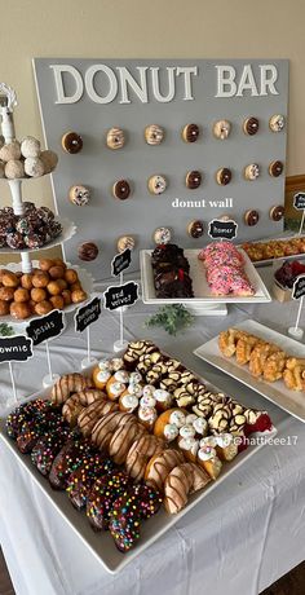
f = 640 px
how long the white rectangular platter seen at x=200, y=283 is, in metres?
0.326 m

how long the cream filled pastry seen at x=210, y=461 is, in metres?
0.062 m

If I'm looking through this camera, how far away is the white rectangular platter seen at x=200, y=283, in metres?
1.668 m

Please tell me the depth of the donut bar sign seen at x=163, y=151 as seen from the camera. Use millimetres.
1801 mm

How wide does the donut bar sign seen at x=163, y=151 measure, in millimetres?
631 mm

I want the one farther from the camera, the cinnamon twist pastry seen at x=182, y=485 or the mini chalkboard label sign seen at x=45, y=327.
The mini chalkboard label sign

